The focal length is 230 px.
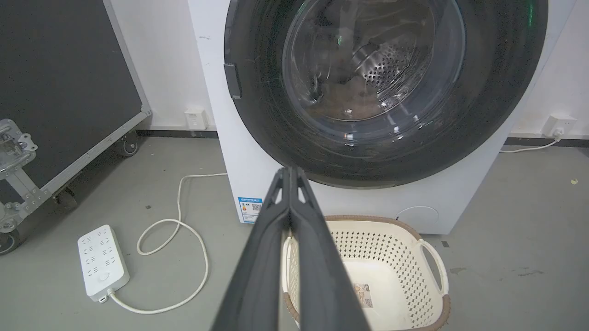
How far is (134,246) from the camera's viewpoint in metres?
0.678

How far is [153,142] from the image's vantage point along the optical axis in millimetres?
1196

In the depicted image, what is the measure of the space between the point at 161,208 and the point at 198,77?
1.936 feet

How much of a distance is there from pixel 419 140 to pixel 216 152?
0.893 metres

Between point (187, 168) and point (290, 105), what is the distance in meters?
0.724

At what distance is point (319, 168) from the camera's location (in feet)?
1.604

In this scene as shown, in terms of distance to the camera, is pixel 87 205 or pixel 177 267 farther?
pixel 87 205

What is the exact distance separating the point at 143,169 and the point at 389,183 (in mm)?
1028

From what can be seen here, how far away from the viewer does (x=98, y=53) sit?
820mm

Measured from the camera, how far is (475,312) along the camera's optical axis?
498 mm

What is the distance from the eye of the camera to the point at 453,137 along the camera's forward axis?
1.326ft

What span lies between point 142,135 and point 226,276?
1025 millimetres

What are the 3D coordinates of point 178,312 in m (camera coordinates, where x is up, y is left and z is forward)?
(-0.365, 0.277, 0.523)

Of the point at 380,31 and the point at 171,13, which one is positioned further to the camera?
the point at 171,13

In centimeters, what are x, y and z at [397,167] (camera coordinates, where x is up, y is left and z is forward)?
(-1.5, -21.0, 45.6)

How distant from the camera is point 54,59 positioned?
0.659 m

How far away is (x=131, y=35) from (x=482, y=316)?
1505 millimetres

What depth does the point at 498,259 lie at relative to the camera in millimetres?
597

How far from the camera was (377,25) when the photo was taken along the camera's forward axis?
38.1 cm

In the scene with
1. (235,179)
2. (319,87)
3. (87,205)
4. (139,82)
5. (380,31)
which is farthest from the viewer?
(139,82)

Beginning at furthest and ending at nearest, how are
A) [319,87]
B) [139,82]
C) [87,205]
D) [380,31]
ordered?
[139,82]
[87,205]
[319,87]
[380,31]

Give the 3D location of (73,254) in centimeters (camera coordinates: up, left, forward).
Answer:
(-29.1, 68.0, 65.5)
